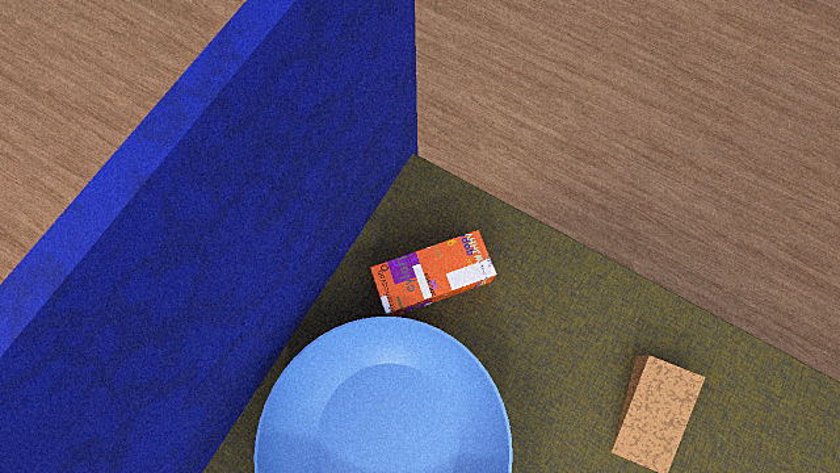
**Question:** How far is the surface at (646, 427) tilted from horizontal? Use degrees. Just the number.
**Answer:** 16

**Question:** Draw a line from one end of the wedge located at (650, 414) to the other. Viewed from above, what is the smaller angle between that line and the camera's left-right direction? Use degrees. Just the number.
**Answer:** 68

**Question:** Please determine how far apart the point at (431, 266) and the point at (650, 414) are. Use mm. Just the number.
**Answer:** 260

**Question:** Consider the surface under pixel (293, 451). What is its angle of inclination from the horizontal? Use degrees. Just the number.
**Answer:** 40

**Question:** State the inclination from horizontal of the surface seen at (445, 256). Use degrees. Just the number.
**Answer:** 0

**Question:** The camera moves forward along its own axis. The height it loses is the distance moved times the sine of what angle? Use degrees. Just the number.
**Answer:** 74

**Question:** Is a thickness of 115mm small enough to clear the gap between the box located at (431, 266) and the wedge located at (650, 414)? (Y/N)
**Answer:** Y.

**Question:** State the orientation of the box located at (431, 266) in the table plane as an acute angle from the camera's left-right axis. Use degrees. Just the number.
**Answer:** 20

